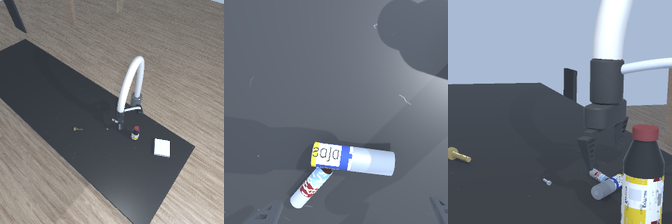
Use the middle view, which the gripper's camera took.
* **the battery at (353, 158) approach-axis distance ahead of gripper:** 3 cm.
